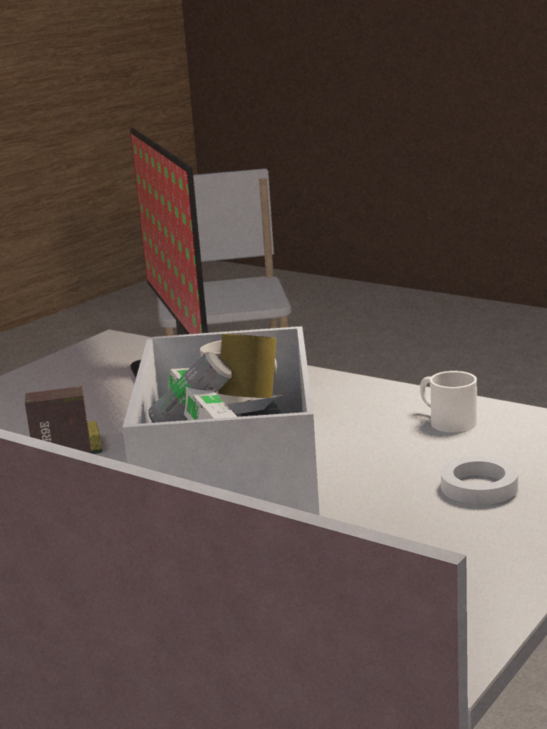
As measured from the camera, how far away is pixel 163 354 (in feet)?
6.10

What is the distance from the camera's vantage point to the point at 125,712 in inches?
56.89

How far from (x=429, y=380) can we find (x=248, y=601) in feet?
2.41

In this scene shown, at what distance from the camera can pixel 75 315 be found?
530.1 centimetres

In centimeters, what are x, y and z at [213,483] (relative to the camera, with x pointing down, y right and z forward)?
(16.5, -8.3, 153.1)

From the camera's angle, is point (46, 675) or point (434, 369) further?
point (434, 369)

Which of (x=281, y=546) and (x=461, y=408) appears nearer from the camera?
(x=281, y=546)

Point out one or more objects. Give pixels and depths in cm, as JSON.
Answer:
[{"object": "mug", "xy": [451, 401], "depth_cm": 180.1}, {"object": "can", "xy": [194, 378], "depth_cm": 162.0}]

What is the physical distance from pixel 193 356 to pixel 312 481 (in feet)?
1.37

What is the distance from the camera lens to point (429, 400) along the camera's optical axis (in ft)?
6.19

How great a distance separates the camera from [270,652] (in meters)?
1.24

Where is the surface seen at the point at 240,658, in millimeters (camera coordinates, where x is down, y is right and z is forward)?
(341, -38, 1276)

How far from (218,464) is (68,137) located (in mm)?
4007

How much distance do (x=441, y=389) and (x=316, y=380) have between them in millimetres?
342

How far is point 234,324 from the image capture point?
500.0 centimetres

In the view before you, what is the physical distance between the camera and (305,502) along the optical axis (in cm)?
154.3

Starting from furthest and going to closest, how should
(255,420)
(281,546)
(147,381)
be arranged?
(147,381) > (255,420) > (281,546)

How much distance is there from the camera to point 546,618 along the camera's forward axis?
131.2cm
